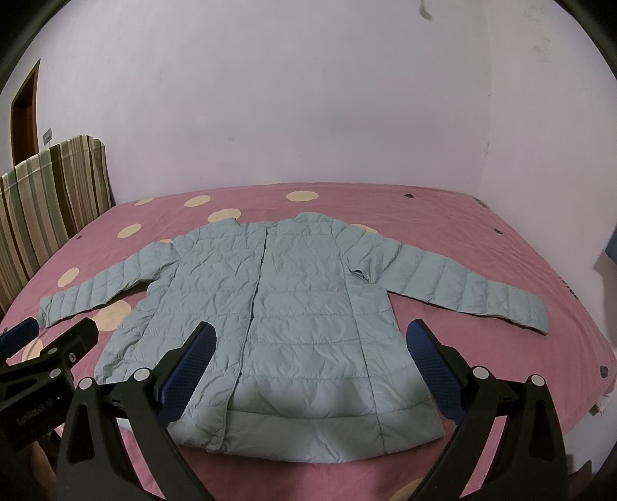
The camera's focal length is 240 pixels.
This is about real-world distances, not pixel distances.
need distance the spot at pixel (305, 61) to the spot at pixel (506, 342)
A rough figure will do.
Answer:
roughly 970 mm
Which has the larger distance to the camera, the spot at pixel (305, 61) or the spot at pixel (265, 268)?
Answer:
the spot at pixel (305, 61)
What distance is the spot at pixel (506, 342) from the camera at? A rough figure will do.
Answer:
roughly 271 mm
Ranking the spot at pixel (485, 256) and the spot at pixel (248, 434) by distance from the camera, which comes out farther?
Answer:
the spot at pixel (485, 256)
Estimate depth: the spot at pixel (503, 264). A rough figure will do.
Answer:
roughly 447 mm
